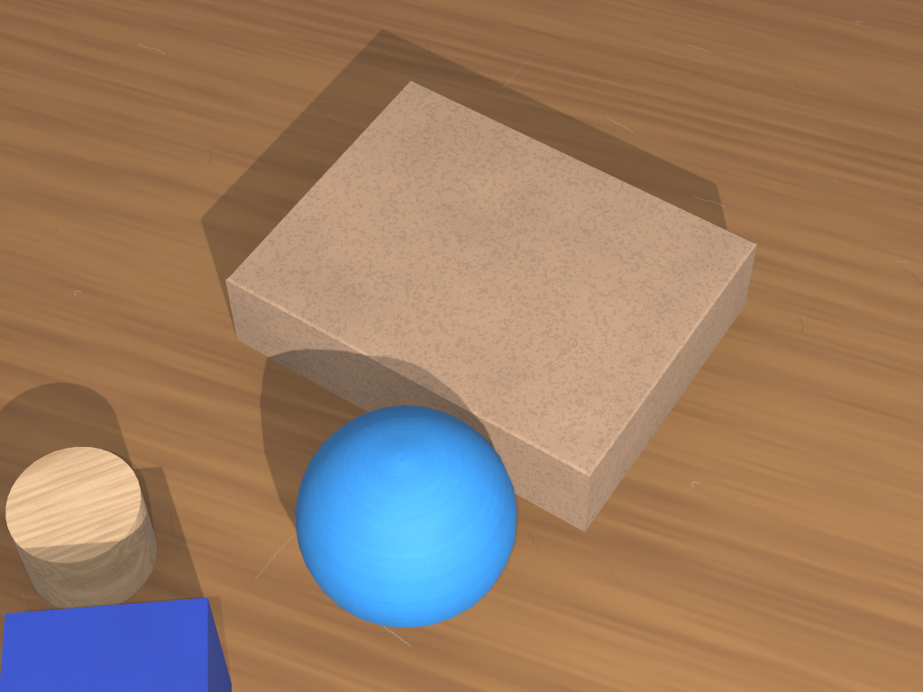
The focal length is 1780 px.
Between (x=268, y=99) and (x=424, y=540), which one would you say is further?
(x=268, y=99)

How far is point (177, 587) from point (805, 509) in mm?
202

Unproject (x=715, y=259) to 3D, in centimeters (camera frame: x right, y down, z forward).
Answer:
(8.4, -2.9, 58.9)

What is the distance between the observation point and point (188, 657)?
48.5 cm

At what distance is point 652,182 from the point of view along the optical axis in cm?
65.6

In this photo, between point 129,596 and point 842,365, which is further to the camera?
point 842,365

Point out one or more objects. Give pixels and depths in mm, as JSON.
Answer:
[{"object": "cylinder", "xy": [82, 528], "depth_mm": 537}, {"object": "ball", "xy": [406, 516], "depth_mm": 502}]

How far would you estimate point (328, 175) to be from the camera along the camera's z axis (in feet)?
2.01

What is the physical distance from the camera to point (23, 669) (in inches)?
19.03

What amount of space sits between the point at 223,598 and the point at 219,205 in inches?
6.37

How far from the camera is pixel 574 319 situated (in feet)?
1.89

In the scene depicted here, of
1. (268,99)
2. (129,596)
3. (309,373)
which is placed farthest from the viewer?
(268,99)

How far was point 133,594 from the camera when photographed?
559 mm

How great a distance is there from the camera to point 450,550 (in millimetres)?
506

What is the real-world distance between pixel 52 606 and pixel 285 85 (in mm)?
232

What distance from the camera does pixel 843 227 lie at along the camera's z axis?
0.64 m

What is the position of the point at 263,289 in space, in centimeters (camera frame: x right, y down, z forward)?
(-6.5, -1.9, 58.4)

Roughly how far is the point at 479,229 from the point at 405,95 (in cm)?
6.7
